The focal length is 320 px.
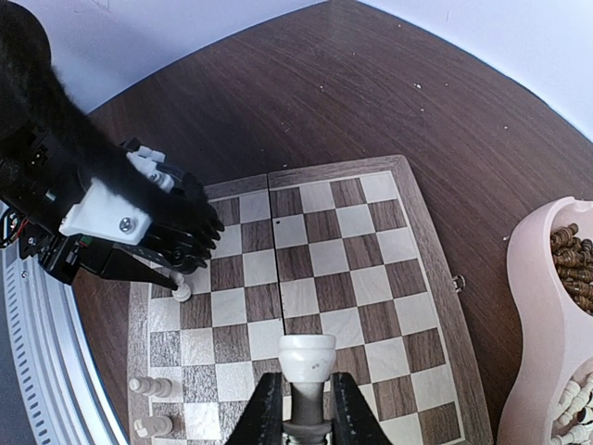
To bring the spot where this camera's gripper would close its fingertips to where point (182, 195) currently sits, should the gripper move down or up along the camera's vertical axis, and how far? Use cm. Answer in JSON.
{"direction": "up", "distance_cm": 6.5}

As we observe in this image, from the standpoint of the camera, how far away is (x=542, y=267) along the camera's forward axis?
0.21 metres

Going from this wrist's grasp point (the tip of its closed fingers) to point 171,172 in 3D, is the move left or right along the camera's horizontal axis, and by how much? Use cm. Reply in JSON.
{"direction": "left", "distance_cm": 6.1}

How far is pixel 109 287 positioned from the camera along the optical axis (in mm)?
288

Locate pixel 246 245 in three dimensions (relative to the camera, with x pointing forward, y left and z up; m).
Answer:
(0.273, 0.048, -0.022)

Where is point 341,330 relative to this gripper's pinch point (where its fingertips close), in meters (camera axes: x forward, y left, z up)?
(0.136, -0.029, -0.029)

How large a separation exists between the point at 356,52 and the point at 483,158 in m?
0.27

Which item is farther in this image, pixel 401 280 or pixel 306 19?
pixel 306 19

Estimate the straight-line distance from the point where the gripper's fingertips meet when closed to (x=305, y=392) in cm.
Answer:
1.2

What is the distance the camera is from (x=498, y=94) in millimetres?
392

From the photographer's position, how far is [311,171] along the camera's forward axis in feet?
1.01

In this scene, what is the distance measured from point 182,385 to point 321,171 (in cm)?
23.2

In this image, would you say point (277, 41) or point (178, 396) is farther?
point (277, 41)

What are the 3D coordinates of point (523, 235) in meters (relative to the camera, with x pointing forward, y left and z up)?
(0.253, -0.215, -0.014)

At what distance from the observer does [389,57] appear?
45.1cm

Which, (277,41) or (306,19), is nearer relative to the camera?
(277,41)

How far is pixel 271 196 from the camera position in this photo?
0.971 ft

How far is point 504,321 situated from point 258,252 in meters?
0.23

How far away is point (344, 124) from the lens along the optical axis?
14.71 inches

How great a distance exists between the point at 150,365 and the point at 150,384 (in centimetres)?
3.5

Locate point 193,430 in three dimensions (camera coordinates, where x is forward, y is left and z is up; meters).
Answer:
(0.194, 0.083, -0.161)

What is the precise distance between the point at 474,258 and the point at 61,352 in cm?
44.1

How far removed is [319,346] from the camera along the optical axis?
0.09 meters

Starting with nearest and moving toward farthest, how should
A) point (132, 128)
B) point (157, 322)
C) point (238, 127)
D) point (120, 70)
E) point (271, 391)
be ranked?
point (271, 391)
point (157, 322)
point (238, 127)
point (132, 128)
point (120, 70)

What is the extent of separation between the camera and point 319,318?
0.769 ft

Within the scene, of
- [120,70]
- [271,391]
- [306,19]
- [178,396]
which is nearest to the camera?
[271,391]

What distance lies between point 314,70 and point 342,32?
143mm
